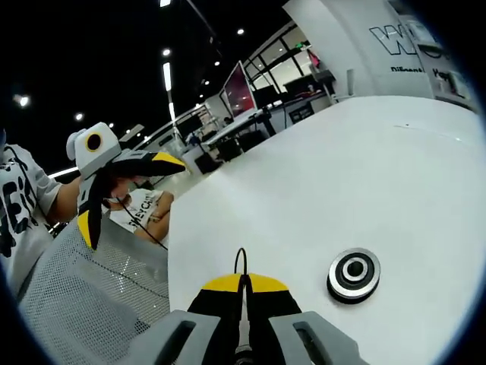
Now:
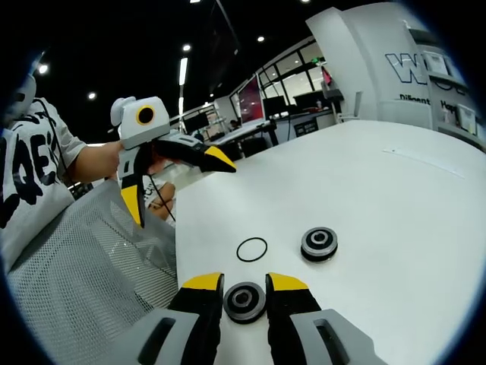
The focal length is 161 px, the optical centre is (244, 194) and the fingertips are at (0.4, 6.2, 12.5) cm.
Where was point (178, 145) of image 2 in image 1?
[131, 161]
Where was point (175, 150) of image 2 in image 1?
[130, 167]
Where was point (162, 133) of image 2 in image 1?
[115, 155]
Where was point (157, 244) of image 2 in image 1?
[148, 270]
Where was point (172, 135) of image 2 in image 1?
[125, 154]
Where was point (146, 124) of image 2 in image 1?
[97, 150]
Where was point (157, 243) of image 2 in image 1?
[147, 269]
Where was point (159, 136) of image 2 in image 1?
[112, 158]
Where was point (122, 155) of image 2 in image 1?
[81, 185]
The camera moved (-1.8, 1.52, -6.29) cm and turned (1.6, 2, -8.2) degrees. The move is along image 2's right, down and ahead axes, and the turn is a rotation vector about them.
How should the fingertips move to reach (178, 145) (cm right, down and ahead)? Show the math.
In image 1: (131, 161)
Lens distortion: too large to triangulate
Depth ≈ 20.5 cm
Right of the camera ≈ -9.2 cm
Down from the camera ≈ -6.8 cm
From the fingertips = (right, down, depth) - fingertips = (-9.2, -6.8, 20.5) - (0.4, 6.2, 12.5) = (-9.6, -13.0, 8.0) cm
Between the fingers? no
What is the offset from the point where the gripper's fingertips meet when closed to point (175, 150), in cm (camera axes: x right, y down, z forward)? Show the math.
In image 1: (130, 167)
Lens distortion: too large to triangulate
Depth ≈ 21.0 cm
Right of the camera ≈ -10.0 cm
Down from the camera ≈ -6.4 cm
From the fingertips = (right, down, depth) - fingertips = (-10.0, -6.4, 21.0) - (0.4, 6.2, 12.5) = (-10.4, -12.6, 8.5) cm
Between the fingers? no
